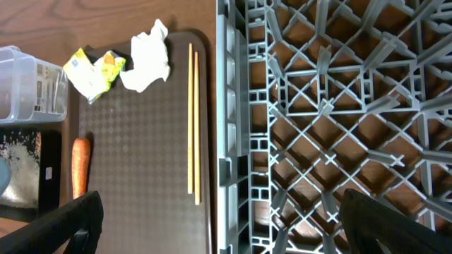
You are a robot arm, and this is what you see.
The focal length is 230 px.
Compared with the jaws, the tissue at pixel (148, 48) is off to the left.
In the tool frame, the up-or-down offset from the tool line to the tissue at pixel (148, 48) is three centimetres up.
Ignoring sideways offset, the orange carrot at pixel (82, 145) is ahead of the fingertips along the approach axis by twenty-nine centimetres.
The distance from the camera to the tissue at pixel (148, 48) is thirty-seven centimetres.
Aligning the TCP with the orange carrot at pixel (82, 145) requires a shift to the left.
